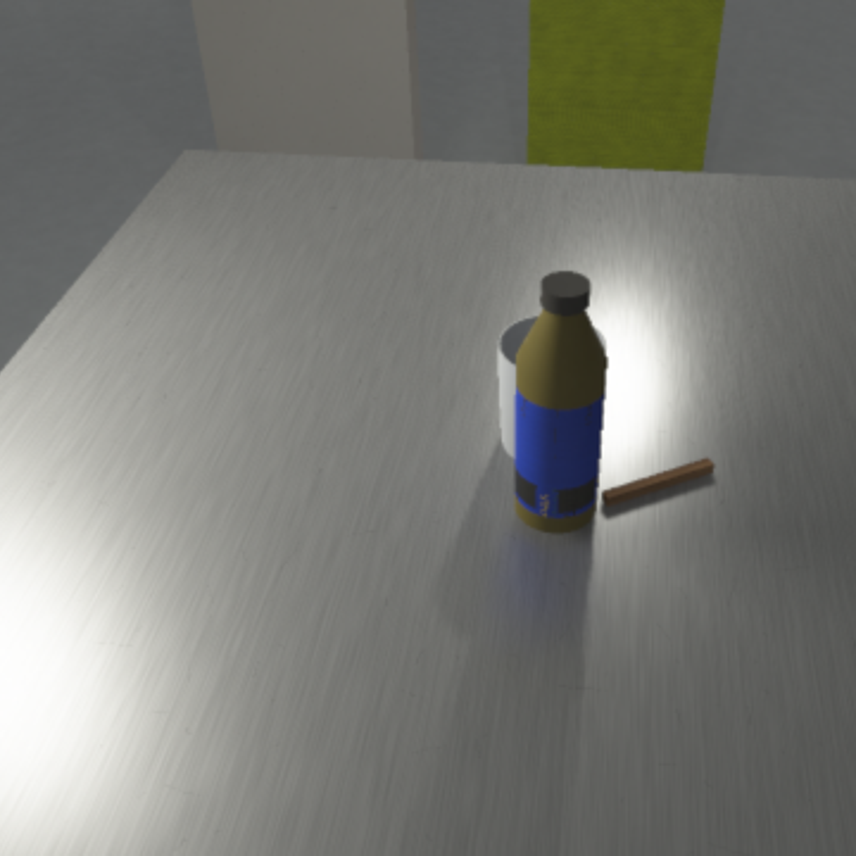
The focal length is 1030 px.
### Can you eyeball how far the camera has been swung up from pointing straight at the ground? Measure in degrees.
51

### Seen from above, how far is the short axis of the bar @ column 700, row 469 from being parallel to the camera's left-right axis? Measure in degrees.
71

